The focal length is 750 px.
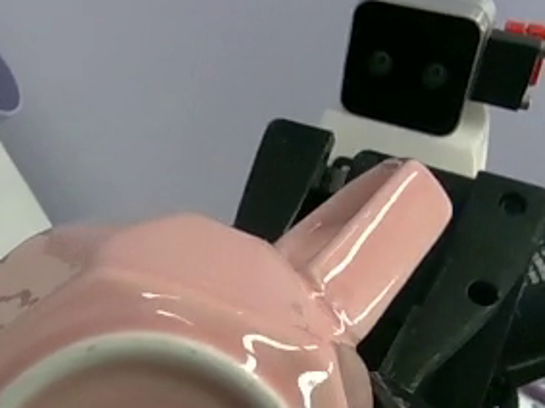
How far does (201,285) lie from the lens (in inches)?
4.46

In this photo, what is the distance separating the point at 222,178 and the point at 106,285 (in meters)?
0.698

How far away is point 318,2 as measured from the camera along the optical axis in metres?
0.765

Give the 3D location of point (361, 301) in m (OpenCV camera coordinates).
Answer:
(0.017, 0.019, 0.149)

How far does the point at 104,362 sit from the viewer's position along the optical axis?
0.335ft

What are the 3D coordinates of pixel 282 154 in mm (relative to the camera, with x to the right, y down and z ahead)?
(2, -15, 241)

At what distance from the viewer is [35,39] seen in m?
0.821

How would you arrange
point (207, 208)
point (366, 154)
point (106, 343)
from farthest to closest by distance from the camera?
point (207, 208) > point (366, 154) > point (106, 343)

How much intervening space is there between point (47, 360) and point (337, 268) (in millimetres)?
66

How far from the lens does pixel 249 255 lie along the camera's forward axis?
0.132m

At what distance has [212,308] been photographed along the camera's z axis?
4.30 inches

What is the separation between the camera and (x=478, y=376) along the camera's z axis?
0.214 metres

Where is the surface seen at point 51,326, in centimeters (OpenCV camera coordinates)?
(-3.2, 1.7, 10.3)

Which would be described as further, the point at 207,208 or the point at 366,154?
the point at 207,208

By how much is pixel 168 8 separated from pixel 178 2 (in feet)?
0.038

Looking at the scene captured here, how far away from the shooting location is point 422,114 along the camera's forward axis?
0.855 ft

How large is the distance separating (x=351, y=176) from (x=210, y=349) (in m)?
0.143

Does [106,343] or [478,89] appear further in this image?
[478,89]

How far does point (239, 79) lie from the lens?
2.586 feet

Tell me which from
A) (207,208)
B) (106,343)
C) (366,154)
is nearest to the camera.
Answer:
(106,343)

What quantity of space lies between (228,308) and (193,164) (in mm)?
705

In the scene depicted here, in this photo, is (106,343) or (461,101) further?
(461,101)

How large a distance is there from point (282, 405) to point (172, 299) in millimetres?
22
